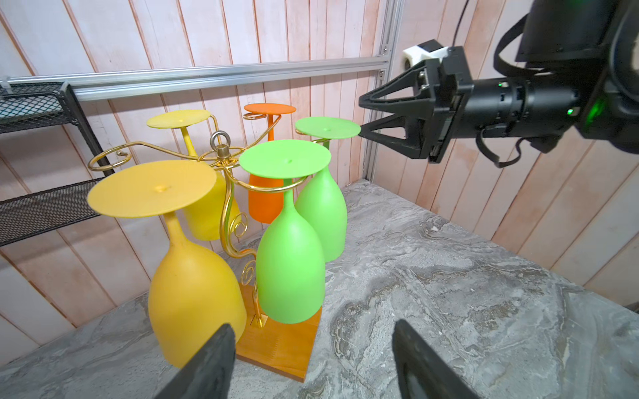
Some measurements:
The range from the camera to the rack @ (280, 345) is 37.4 cm.
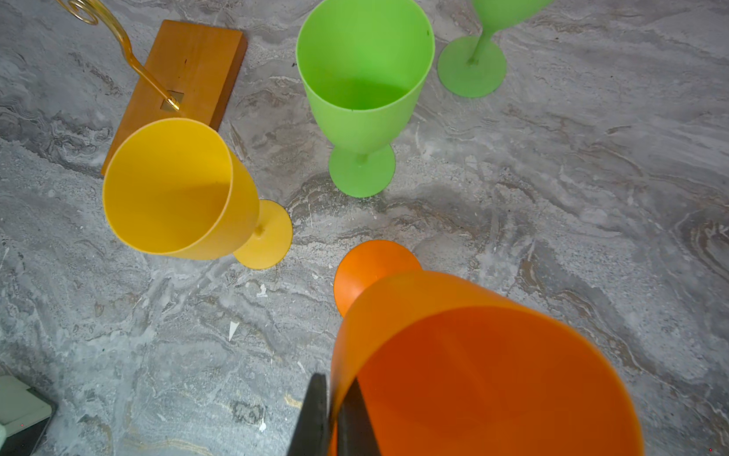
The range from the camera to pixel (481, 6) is 25.6 cm.
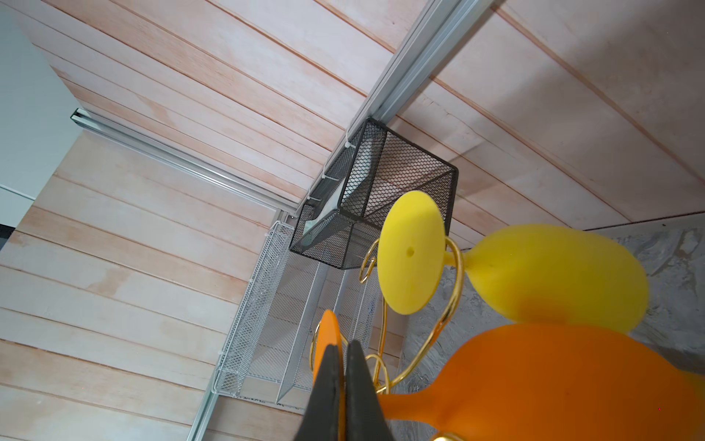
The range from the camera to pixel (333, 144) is 42.0 cm.
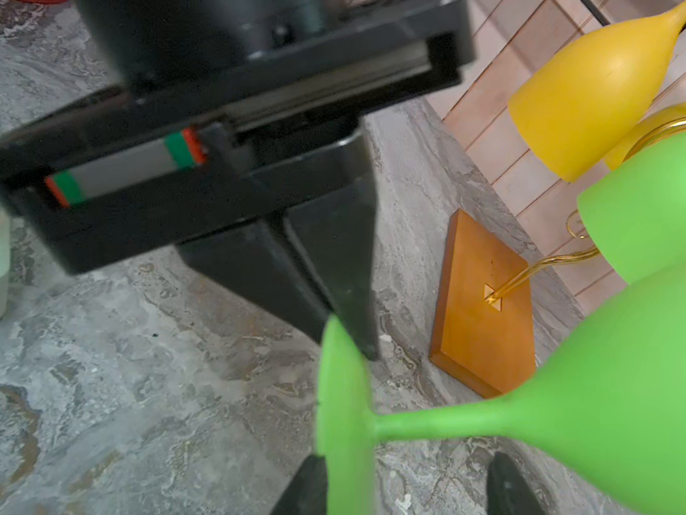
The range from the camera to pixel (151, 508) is 24.3 cm.
